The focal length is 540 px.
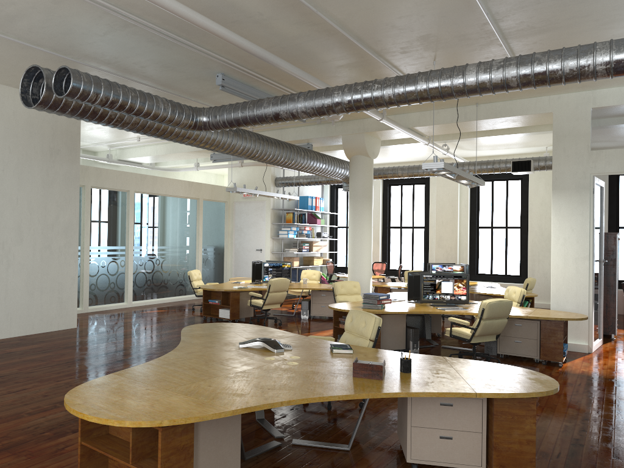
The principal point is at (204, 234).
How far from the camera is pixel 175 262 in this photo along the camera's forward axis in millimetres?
15581

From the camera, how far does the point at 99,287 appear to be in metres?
13.3

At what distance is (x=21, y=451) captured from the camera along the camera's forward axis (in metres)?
4.54

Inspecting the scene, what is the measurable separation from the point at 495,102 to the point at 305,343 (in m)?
7.12

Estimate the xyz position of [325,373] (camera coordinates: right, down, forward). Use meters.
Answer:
(0.99, 1.13, 4.39)

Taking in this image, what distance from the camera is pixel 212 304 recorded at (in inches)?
483

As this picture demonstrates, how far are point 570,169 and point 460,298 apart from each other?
2.97 m

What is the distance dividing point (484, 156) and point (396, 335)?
33.3ft

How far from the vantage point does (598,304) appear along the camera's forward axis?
973 centimetres

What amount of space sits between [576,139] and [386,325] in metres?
4.67

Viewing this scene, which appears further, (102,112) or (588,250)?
(588,250)

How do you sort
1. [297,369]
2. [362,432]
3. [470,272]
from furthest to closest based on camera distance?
[470,272] > [362,432] > [297,369]

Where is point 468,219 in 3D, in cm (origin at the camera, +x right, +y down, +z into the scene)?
(813, -44, 1663)

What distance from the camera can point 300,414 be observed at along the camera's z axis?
18.5 feet

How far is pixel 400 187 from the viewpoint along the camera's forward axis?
2408 cm

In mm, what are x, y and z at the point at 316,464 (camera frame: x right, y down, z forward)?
(912, 1869, 4379)

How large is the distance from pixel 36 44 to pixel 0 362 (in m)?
4.48

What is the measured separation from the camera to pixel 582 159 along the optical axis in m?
9.20

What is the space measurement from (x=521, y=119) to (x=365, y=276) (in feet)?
14.0

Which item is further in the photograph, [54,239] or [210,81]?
[54,239]

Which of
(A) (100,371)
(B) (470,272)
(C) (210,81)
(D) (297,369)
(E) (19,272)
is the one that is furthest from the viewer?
(B) (470,272)

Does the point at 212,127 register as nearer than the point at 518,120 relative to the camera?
Yes

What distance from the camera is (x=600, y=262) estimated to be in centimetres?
985
